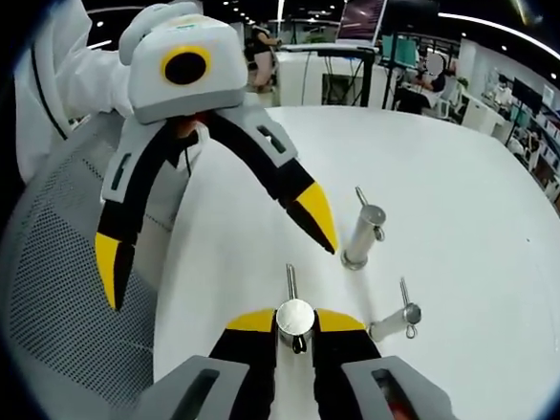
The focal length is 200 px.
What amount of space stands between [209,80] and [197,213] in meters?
0.170

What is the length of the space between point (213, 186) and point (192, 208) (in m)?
0.045

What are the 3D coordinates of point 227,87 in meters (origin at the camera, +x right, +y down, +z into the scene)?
(-0.032, -0.075, 0.105)

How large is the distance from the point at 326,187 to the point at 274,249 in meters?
0.109

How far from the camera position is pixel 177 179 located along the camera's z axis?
0.875ft

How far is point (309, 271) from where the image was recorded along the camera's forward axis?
0.577 feet

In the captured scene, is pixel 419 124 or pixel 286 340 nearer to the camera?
pixel 286 340

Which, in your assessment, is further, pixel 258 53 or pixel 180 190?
pixel 258 53

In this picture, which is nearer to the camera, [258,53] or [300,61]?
[300,61]

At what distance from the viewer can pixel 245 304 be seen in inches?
6.17

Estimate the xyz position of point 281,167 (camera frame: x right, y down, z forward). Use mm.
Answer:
(1, -27, 130)

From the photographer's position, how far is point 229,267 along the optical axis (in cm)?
18.2

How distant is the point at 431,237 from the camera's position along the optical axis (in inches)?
7.37

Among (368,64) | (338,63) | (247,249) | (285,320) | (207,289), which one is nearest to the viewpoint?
(285,320)

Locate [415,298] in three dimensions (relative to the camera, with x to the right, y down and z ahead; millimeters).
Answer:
(125, 81, 144)

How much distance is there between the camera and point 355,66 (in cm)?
145.8

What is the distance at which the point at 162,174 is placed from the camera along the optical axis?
0.246 m

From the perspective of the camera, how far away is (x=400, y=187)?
24.7 centimetres

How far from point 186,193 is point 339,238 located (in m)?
0.206

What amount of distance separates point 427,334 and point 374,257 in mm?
95

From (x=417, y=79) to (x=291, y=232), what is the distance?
8.037ft

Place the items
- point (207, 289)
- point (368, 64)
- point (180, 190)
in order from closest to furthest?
point (207, 289) → point (180, 190) → point (368, 64)

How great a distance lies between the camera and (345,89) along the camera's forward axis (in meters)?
1.704
